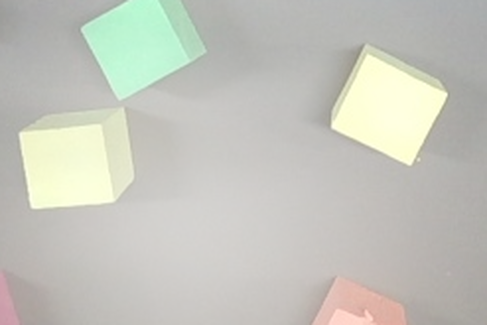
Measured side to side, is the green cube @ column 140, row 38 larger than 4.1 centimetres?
Yes.
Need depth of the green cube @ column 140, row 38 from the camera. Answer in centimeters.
52.8 centimetres.
